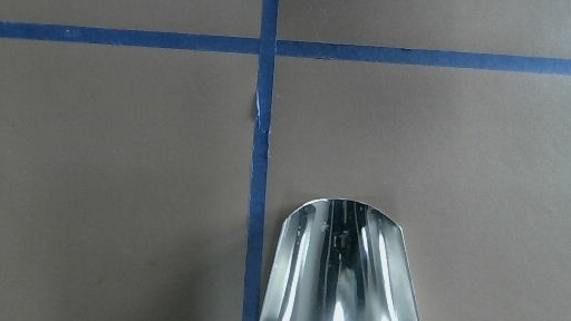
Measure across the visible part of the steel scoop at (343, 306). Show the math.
True size ≈ 9.1 cm
Edge pixels: (262, 306), (415, 306)
Size in the image = 415 - 262 = 153 px
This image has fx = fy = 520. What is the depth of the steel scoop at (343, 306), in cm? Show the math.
Distance from the camera = focal length * true size / size in the image = 520 * 9.1 / 153 = 30.9 cm
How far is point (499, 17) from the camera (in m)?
0.334
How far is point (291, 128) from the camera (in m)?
0.324
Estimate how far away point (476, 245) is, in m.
0.329
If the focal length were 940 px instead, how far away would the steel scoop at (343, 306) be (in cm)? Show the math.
Distance from the camera = focal length * true size / size in the image = 940 * 9.1 / 153 = 55.9 cm
